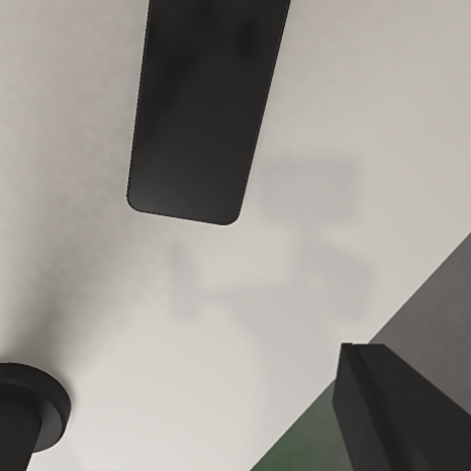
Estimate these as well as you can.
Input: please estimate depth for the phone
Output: Estimated at 0.296 metres.
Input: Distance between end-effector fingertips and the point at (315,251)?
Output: That's about 0.265 metres.
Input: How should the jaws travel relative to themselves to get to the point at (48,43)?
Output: Move the gripper 0.076 metres to the left, 0.042 metres up and 0.227 metres forward.
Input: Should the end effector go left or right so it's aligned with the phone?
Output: right
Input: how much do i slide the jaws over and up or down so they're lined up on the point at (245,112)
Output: 0.040 metres to the right and 0.005 metres up to line up with the point at (245,112).
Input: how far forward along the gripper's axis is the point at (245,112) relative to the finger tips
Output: Approximately 0.218 metres.
